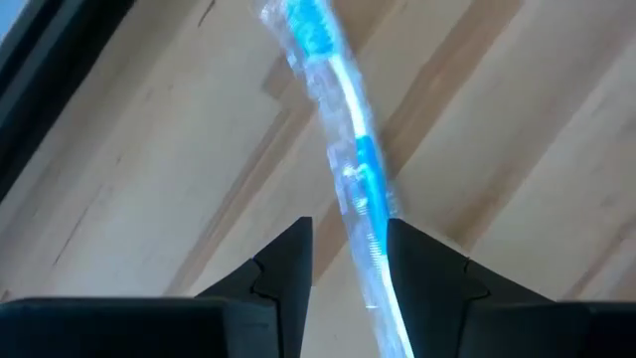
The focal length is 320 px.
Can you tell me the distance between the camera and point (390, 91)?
13.3cm

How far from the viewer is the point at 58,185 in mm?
148

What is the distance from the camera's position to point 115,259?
0.147 meters

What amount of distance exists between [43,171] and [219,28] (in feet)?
0.345

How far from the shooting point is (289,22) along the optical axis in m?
0.132

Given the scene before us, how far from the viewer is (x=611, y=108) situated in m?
0.125

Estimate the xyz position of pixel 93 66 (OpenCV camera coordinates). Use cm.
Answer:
(-10.1, -5.2, 14.3)

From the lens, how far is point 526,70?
128mm

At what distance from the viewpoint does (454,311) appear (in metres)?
0.063

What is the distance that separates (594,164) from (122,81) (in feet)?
0.663

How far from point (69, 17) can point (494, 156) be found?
182 millimetres

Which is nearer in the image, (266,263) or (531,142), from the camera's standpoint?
(266,263)

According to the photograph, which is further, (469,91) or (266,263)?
(469,91)

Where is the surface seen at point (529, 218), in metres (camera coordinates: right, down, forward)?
(0.085, 0.015, 0.129)

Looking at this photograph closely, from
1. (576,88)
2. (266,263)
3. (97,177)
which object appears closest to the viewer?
(266,263)

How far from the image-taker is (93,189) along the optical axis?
147 mm

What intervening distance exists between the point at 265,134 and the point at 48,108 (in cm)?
9.8
